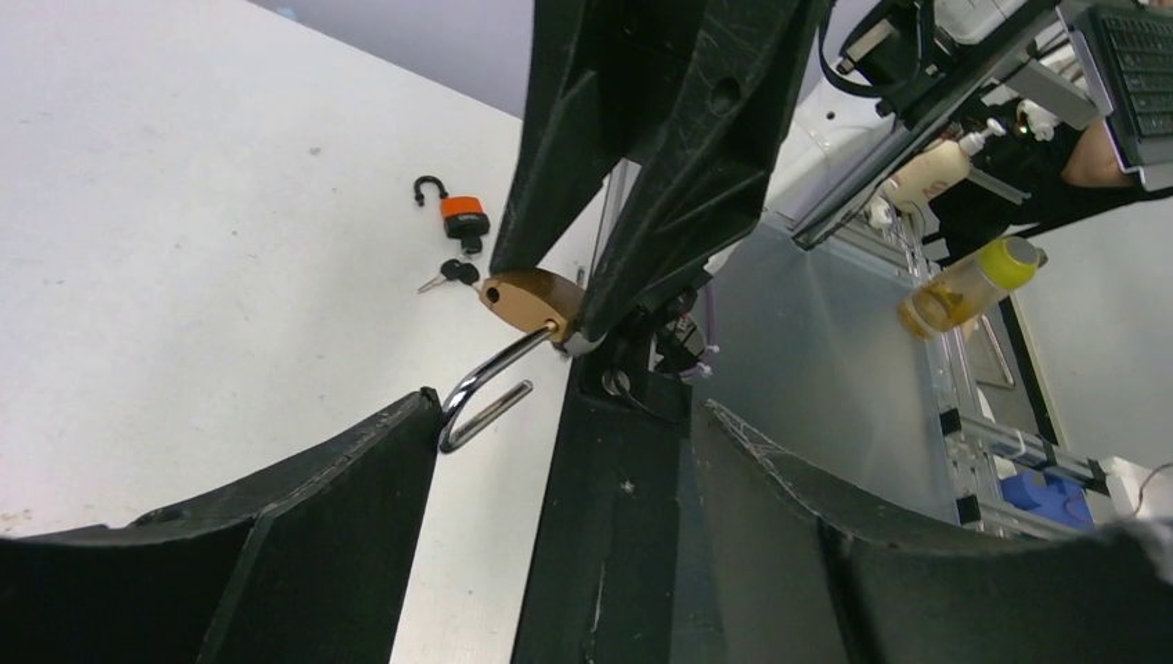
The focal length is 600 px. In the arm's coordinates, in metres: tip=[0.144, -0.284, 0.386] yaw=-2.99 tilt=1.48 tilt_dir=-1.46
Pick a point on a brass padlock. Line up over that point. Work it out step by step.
Brass padlock: at (531, 296)
Spot straight below the gripper: (386, 618)
Offset right in the image ~ -0.006 m (as if seen from straight overhead; perspective puts the point's pixel right of the landing spot)
Offset up in the image ~ 0.040 m
Image right, in the arm's axes = (cos(yaw), sin(yaw)) = (cos(-2.99), sin(-2.99)) = (-0.989, -0.151)
Image up, in the arm's axes = (-sin(yaw), cos(yaw)) = (0.151, -0.989)
Move = offset right * image right + offset up * image up = -0.006 * (-0.989, -0.151) + 0.040 * (0.151, -0.989) = (0.012, -0.039) m
Goal = tip + move = (0.144, -0.284) + (0.012, -0.039) = (0.156, -0.323) m
Length of the move = sqrt(0.012**2 + (-0.039)**2) = 0.041 m
Lined up before moving (within 0.02 m)? 0.041 >= 0.02, so no
